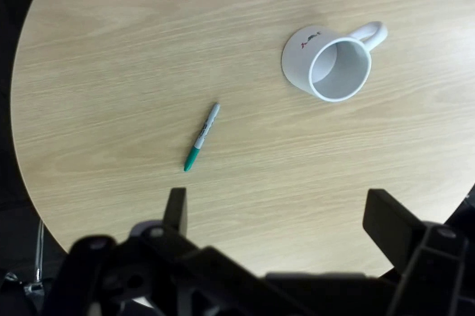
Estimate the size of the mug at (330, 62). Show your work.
Real span ≈ 12.9 cm
Edges: (282, 66), (371, 60)
Apparent span = √((371 − 282)² + (66 − 60)²) = 89 px
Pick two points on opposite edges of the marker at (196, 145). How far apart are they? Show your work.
Real span ≈ 13.0 cm
Edges: (184, 170), (218, 103)
Apparent span = √((218 − 184)² + (170 − 103)²) = 75 px
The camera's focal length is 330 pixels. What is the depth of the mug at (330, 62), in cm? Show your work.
Depth = focal length × real span / apparent span = 330 × 12.9 / 89 = 47.8 cm
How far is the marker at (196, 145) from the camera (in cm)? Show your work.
Depth = focal length × real span / apparent span = 330 × 13.0 / 75 = 57.2 cm
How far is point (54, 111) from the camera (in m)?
0.51
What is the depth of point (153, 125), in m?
0.55
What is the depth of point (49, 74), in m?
0.49
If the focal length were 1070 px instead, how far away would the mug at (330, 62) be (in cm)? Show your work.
Depth = focal length × real span / apparent span = 1070 × 12.9 / 89 = 155.1 cm
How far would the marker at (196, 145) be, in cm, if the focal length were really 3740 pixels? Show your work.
Depth = focal length × real span / apparent span = 3740 × 13.0 / 75 = 648.3 cm
